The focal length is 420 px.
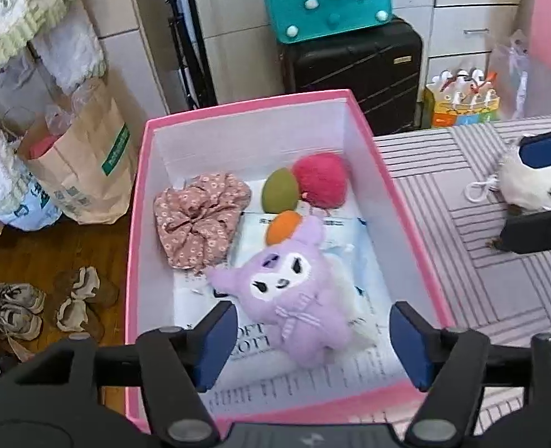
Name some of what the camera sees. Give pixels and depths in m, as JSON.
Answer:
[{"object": "red pompom", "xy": [320, 179], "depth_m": 0.421}, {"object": "black suitcase", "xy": [356, 64], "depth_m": 0.938}, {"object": "white plush", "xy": [530, 190], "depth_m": 0.378}, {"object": "orange ball", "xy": [282, 226], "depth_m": 0.362}, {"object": "green ball", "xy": [279, 190], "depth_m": 0.414}, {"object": "floral scrunchie", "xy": [195, 217], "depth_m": 0.401}]

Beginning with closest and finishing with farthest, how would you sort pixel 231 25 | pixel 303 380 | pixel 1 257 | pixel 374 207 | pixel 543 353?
pixel 543 353, pixel 303 380, pixel 374 207, pixel 231 25, pixel 1 257

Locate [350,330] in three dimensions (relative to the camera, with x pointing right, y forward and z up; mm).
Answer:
(57, 308, -82)

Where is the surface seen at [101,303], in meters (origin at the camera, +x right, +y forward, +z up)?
(-0.516, 1.141, -0.235)

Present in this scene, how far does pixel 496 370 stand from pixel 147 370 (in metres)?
0.079

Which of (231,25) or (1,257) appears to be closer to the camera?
(231,25)

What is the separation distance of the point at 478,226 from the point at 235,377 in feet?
0.945

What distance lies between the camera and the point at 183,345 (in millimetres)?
111

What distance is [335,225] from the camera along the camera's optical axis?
0.404 metres

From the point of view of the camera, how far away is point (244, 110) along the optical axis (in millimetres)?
395

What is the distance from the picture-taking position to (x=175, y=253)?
36.7 centimetres

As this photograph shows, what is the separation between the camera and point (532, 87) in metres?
1.121

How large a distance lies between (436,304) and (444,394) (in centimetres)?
19.3

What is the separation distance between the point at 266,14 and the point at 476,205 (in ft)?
2.786

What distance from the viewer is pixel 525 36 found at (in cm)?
108.6

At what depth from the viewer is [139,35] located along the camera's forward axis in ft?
3.619

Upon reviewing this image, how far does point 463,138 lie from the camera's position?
489mm

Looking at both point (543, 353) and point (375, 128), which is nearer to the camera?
point (543, 353)
